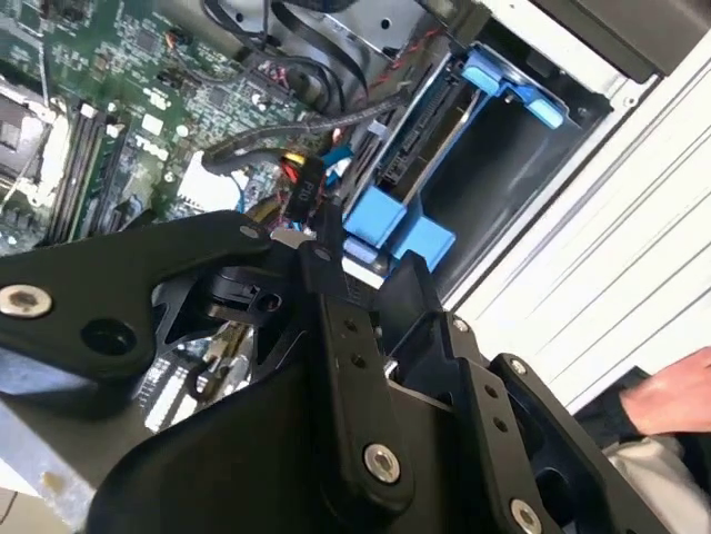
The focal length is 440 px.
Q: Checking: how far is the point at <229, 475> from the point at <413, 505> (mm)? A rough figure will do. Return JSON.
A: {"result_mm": 29}
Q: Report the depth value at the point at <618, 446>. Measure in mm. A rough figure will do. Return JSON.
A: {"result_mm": 638}
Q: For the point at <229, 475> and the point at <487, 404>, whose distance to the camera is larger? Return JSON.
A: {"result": "point at <487, 404>"}
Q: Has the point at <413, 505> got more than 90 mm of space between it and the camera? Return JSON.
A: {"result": false}
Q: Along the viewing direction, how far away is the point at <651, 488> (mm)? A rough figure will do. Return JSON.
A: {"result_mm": 651}
